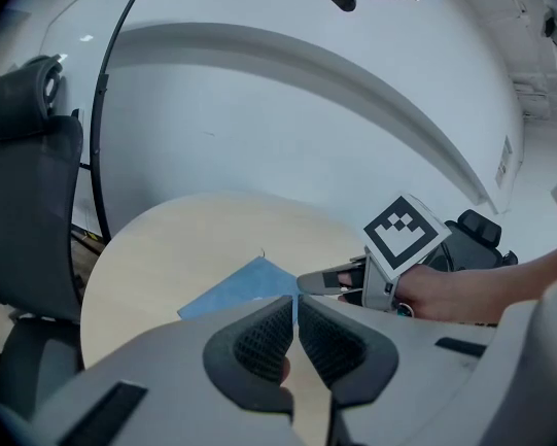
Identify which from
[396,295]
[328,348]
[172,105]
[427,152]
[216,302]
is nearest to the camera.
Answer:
[328,348]

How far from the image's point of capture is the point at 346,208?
3.122 feet

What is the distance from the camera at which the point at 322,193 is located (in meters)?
0.902

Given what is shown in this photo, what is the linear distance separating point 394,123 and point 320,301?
1125 mm

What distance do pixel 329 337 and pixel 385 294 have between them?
9.0cm

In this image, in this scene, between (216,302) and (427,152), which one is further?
(427,152)

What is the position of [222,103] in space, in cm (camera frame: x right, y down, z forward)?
(-29.9, -60.8, 66.9)

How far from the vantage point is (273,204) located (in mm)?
760

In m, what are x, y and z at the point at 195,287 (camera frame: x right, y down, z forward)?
(-0.159, 0.122, 0.269)

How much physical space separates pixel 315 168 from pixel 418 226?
31.31 inches

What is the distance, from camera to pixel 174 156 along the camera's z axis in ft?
2.556

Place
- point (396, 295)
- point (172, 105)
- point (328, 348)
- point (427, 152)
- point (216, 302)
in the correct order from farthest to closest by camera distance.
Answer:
point (427, 152)
point (172, 105)
point (216, 302)
point (396, 295)
point (328, 348)

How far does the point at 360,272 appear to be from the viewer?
0.528 feet

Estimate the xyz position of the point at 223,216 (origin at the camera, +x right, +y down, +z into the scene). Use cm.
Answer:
(-19.0, -2.1, 53.2)

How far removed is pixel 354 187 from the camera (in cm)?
88.8

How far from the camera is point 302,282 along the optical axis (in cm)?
21.3

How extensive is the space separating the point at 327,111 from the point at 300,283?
861 mm

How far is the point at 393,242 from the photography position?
122 millimetres

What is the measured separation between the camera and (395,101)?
1.933ft

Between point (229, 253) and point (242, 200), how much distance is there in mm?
379

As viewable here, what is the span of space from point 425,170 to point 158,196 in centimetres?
187.5

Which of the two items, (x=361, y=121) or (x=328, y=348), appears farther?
(x=361, y=121)

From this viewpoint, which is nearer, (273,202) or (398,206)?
(398,206)
